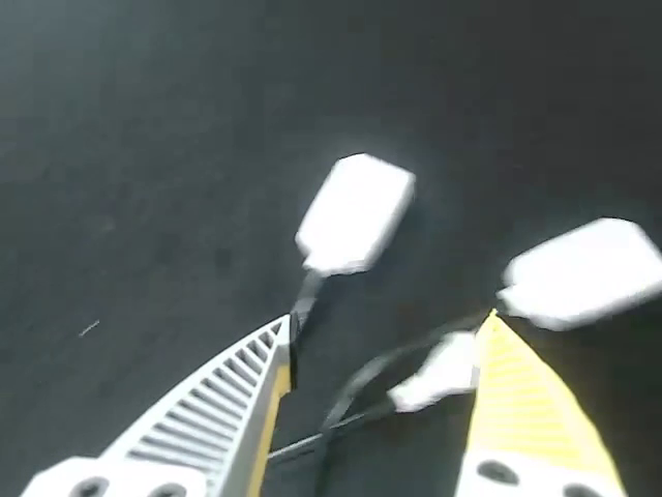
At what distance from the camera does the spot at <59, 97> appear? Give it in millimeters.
272

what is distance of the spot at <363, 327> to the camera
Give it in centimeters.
20.5

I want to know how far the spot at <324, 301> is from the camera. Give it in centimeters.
21.1

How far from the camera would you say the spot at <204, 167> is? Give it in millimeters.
244

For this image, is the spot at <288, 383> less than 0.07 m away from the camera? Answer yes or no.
No

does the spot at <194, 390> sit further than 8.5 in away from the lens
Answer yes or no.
No

